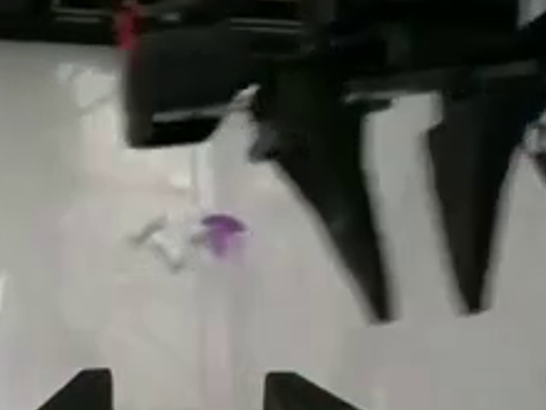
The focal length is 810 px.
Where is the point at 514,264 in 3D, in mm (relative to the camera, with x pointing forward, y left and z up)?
(491, -135, -35)

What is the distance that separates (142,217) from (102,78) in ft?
0.484

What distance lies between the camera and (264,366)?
0.395 meters

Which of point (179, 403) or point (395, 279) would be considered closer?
point (179, 403)

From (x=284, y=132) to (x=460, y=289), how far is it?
0.084 metres

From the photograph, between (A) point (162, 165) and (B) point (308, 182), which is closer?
(B) point (308, 182)

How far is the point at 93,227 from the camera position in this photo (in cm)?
44.8

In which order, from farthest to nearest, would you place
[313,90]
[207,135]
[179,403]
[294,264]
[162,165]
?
1. [162,165]
2. [294,264]
3. [179,403]
4. [207,135]
5. [313,90]

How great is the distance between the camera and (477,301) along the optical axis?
0.291 metres

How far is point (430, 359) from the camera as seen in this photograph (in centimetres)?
42.0

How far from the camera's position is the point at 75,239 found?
0.438 meters

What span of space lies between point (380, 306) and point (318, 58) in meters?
0.085

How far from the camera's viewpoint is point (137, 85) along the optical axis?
0.251 metres

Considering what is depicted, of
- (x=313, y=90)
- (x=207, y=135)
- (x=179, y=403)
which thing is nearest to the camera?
(x=313, y=90)

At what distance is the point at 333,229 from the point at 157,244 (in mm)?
183

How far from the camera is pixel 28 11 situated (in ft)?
1.920

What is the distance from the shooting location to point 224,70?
25.8 centimetres

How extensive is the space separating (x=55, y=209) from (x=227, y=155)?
121mm

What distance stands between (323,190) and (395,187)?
0.255 m

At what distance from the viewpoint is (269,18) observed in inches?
25.08

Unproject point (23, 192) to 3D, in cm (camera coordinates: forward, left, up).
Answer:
(46.0, 14.7, 0.8)

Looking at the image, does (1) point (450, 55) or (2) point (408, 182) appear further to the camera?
(2) point (408, 182)

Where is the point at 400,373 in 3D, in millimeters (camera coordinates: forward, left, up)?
(409, -61, -83)
